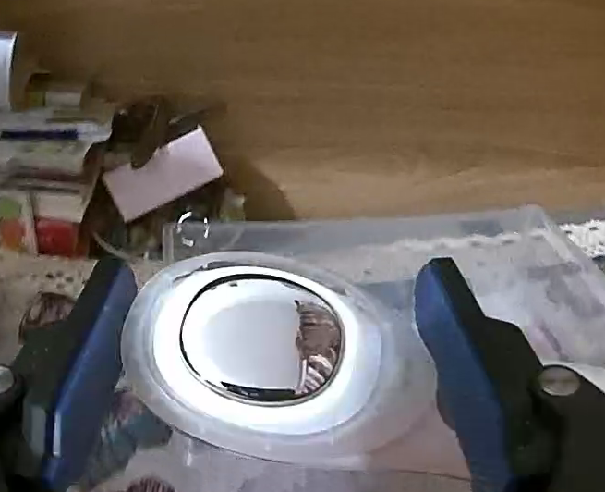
Is the camera closer to the spot at pixel (593, 359) than to the spot at pixel (456, 53)?
yes

What's the spatial distance between the spot at pixel (174, 30) and the spot at pixel (456, 53)? In cm, please. Tell me briefly.
About 22.1 centimeters.

By what amount is the spot at pixel (188, 83) deeper than the spot at pixel (168, 458)? In cm, please. Tell me briefly.
11.8 centimeters farther.

Tell me the depth offset from the spot at pixel (62, 141) to the spot at pixel (211, 193). In cm, please. Tell me briefly.
Around 10.7 centimeters deeper.

What is the depth value of the spot at pixel (174, 30)? In cm, please. Tell me briefly.
About 36.3 centimeters from the camera.

Now find how far the spot at pixel (62, 141) is from the spot at pixel (593, 359). In cm, please. Tell me briefly.
~36.4 centimeters

What distance is there between the spot at pixel (168, 458) and the spot at pixel (211, 193)? In cm, please. Tell me briefly.
That's roughly 18.9 centimeters.

